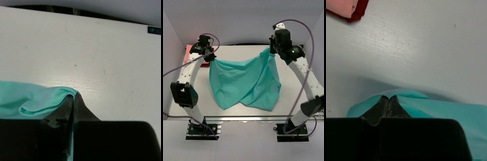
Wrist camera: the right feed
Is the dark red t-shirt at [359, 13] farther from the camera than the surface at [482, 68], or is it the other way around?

The surface at [482, 68].

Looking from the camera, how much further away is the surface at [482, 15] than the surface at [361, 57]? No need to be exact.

7cm.

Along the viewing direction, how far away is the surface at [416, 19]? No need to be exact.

34cm.

